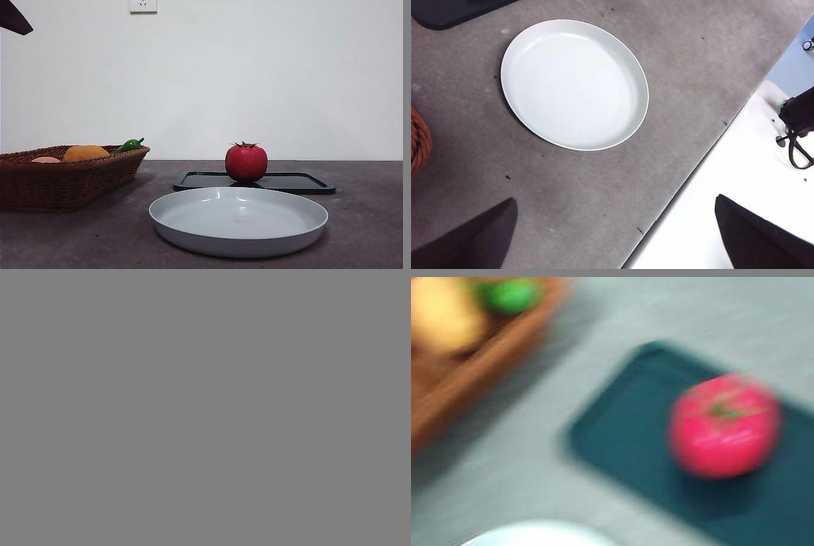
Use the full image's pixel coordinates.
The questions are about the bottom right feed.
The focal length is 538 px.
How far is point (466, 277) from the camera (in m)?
0.581
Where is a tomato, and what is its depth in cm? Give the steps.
Location: (725, 425)
Edge pixels: (724, 375), (724, 478)
Span in the image = 478 - 375 = 103 px
Real span: about 8.2 cm
Distance from the camera = focal length * real span / span in the image = 538 * 8.2 / 103 = 42.8 cm
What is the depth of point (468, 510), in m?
0.458
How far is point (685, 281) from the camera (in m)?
0.590
